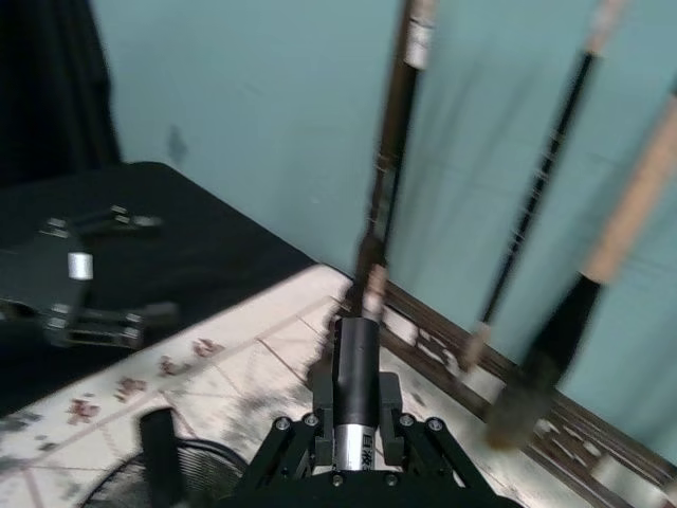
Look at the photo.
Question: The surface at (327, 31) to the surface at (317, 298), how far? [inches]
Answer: 10.8

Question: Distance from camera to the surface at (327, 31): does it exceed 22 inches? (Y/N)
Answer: N

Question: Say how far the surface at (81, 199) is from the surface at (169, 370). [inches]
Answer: 14.5

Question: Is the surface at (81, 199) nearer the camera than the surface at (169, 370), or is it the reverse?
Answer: surface at (169, 370)

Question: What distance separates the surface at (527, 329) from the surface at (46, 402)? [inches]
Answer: 15.9

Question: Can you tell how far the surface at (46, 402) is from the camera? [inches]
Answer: 13.0

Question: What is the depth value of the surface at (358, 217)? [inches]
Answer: 18.1

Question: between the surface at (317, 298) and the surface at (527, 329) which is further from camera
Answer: surface at (317, 298)

